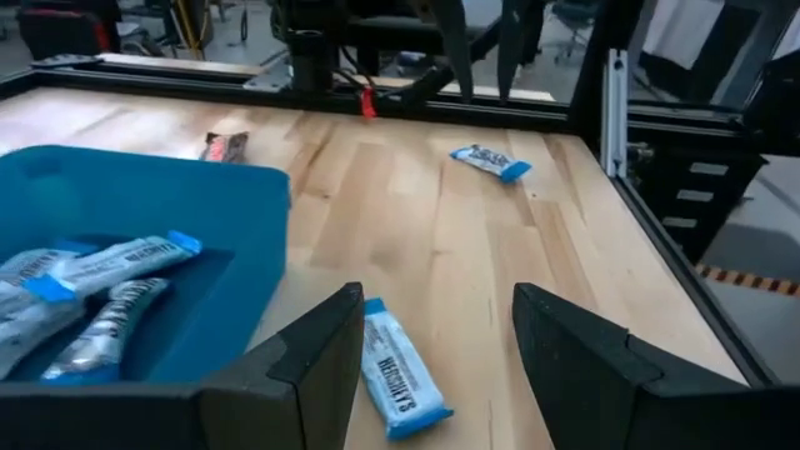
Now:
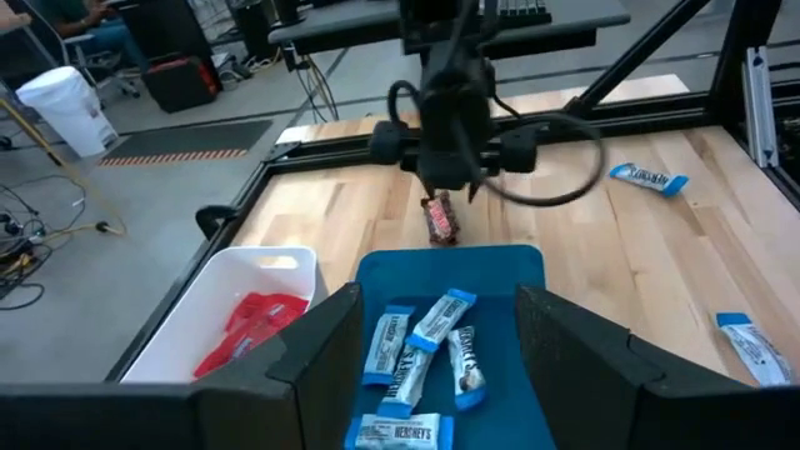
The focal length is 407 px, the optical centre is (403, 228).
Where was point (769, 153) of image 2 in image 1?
[618, 163]
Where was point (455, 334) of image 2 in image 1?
[125, 285]
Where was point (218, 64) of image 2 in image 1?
[123, 33]
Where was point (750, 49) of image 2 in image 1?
[612, 50]
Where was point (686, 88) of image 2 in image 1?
[553, 99]
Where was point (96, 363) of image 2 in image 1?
out of view
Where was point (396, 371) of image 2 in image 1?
out of view
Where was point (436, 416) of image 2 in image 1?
out of view
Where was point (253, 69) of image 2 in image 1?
[165, 49]
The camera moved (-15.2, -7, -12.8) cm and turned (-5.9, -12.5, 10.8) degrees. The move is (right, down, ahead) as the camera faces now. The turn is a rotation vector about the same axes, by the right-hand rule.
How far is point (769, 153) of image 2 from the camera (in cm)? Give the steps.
Match in image 1: (618, 163)
Lens distortion: small
Without the rotation = (618, 163) rotated by (5.9, 12.5, -10.8) degrees = (733, 49)
Shift in y = 49 − 153 = -104 px
Pixels from centre = 49 − 228 = -179 px
Depth = (focal length × move down − pixels from centre × move ahead) / shift = (407 × (-7) − (-179) × (-12.8)) / (-104) = (-2849 − 2291.2) / (-104) = -5140.2 / (-104) = 49.4 cm
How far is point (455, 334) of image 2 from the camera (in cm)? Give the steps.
Match in image 1: (125, 285)
Lens distortion: small
Without the rotation = (125, 285) rotated by (5.9, 12.5, -10.8) degrees = (252, 276)
Shift in x = 252 − 455 = -203 px
Pixels from centre = 252 − 403 = -151 px
Depth = (focal length × move right − pixels from centre × move ahead) / shift = (407 × (-15.2) − (-151) × (-12.8)) / (-203) = (-6186.4 − 1932.8) / (-203) = -8119.2 / (-203) = 40.0 cm
